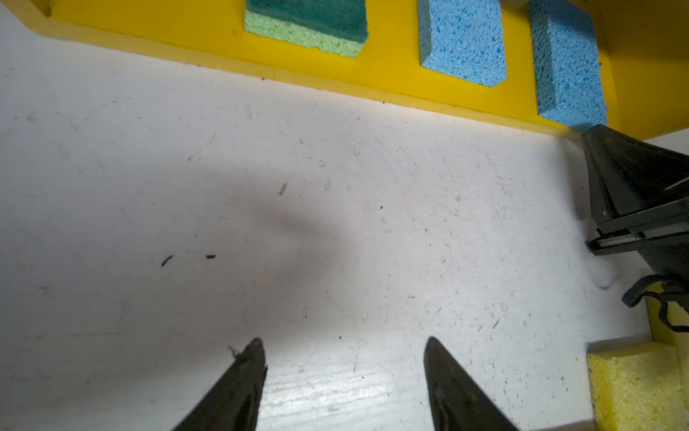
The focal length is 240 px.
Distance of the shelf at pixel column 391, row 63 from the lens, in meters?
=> It's about 0.174 meters away.
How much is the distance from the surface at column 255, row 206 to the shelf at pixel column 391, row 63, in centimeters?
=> Somewhere around 13.4 centimeters.
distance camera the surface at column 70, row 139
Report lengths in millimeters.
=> The surface at column 70, row 139 sits about 116 millimeters away.
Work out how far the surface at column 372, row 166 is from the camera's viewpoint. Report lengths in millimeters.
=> 171 millimeters or so.
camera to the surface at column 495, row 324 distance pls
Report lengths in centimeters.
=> Roughly 19.0 centimeters from the viewpoint.
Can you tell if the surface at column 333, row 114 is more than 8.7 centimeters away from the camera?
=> Yes.
